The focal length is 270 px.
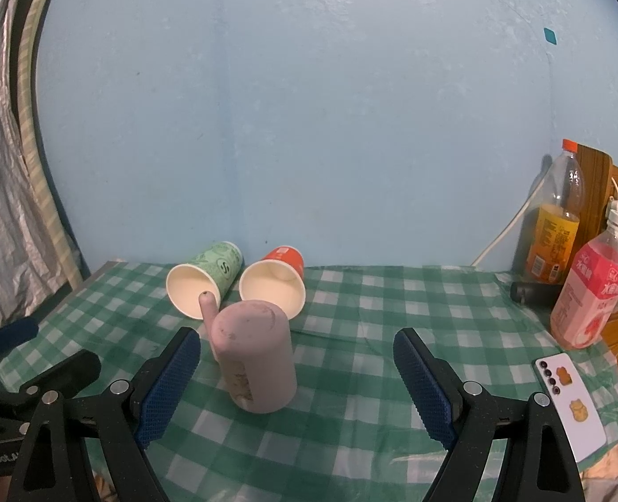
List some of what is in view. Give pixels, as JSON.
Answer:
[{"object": "white phone", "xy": [573, 411]}]

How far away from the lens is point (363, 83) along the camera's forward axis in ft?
1.107

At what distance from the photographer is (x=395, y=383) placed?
26.0 centimetres

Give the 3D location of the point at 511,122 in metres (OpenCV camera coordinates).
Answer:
(0.334, -0.212, 0.319)

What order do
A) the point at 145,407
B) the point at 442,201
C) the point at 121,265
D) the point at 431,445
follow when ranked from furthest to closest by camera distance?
the point at 121,265 > the point at 442,201 > the point at 431,445 > the point at 145,407

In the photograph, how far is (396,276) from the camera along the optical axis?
446mm

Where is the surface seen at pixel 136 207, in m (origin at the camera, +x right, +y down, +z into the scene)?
(-0.350, -0.092, 0.474)

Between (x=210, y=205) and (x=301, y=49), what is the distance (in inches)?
11.86

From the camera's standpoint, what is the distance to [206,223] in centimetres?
47.3

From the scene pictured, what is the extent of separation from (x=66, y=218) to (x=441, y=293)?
2.885ft

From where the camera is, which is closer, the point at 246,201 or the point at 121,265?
the point at 246,201

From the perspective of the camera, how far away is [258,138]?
0.395 metres

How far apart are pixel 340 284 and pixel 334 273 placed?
0.115 ft

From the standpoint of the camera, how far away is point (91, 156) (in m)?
0.429

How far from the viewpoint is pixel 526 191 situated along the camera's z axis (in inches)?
14.37

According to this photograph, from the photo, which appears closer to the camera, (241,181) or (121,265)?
(241,181)

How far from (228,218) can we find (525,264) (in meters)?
0.567

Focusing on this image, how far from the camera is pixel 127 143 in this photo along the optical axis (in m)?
0.413
